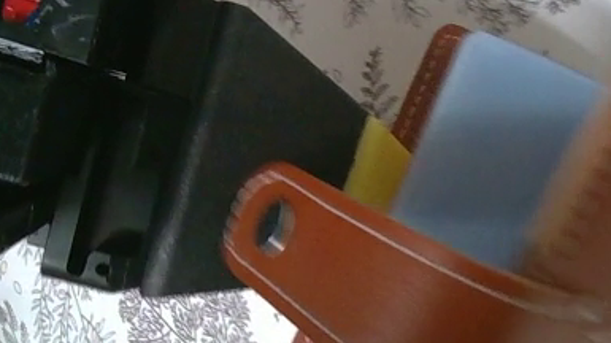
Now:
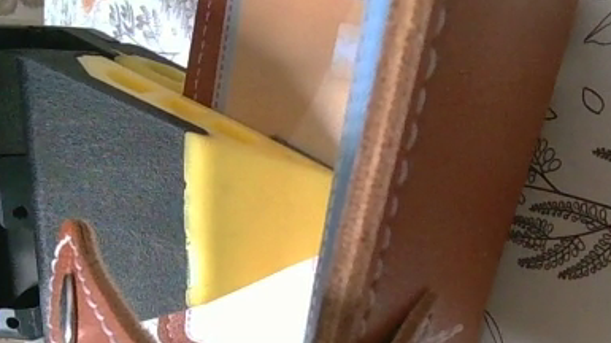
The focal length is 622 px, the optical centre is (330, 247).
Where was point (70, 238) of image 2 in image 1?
moved
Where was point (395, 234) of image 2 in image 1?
moved
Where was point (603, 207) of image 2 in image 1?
out of view
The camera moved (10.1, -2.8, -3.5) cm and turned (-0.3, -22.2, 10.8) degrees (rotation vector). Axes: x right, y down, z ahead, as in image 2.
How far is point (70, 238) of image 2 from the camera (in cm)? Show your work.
In image 1: it moved, so can't triangulate
Depth by eye ≈ 6.2 cm
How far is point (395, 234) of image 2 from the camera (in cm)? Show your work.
In image 1: it moved, so can't triangulate
Depth by eye ≈ 6.7 cm
